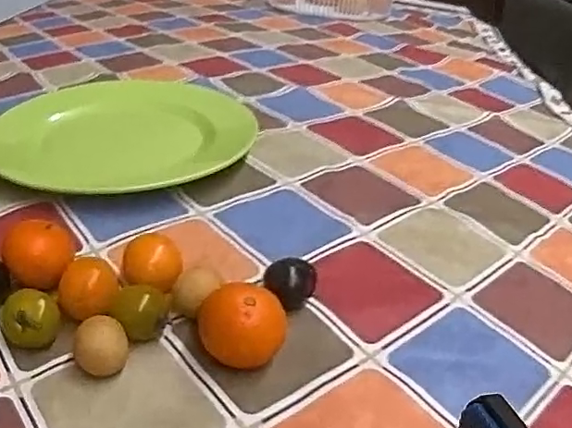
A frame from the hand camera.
Query: how wide the tan round fruit at column 102, row 348 is?
Result: 26 mm
Query: Of the tan round fruit at column 102, row 348 and the green plate, which one is farther from the camera?
A: the tan round fruit
B: the green plate
Result: B
